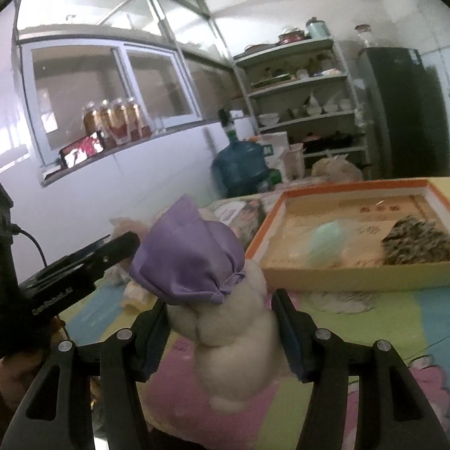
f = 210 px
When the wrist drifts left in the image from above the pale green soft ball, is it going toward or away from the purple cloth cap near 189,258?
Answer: toward
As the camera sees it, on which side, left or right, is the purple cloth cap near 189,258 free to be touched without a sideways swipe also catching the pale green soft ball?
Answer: left
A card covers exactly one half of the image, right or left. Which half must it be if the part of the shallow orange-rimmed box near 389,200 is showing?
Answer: left
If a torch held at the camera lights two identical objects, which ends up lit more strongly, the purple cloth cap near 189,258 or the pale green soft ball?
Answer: the purple cloth cap
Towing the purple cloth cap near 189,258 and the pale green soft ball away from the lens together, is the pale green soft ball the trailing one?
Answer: no
